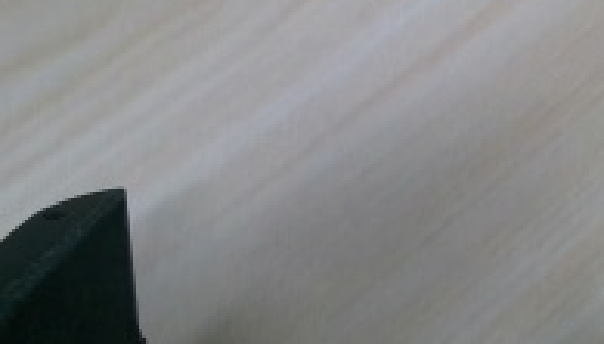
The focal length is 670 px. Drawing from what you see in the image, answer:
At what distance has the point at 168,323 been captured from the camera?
0.12 metres

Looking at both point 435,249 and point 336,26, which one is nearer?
point 435,249

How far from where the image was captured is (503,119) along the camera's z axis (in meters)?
0.13

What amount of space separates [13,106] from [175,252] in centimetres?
4.6

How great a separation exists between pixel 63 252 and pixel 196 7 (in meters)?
0.08

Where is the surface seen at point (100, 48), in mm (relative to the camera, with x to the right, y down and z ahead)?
(-41, -26, 143)

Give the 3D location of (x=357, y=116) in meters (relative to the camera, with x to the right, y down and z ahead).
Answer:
(0.011, -0.011, 0.132)

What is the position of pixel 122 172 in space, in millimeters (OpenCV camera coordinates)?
(-34, 0, 131)

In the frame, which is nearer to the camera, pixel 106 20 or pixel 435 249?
pixel 435 249

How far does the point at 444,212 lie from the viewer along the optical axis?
123mm

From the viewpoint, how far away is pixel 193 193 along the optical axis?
12.8 cm

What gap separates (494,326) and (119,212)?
0.07m

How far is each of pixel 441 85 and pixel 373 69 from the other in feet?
0.05

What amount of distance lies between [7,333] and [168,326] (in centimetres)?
5.4

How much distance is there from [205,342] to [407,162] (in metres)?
0.05

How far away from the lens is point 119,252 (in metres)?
0.09

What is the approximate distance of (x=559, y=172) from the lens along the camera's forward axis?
0.409ft

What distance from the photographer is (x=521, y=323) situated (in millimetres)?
113

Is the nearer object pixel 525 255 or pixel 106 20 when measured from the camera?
pixel 525 255

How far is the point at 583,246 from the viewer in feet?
0.39

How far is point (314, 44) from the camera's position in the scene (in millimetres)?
141
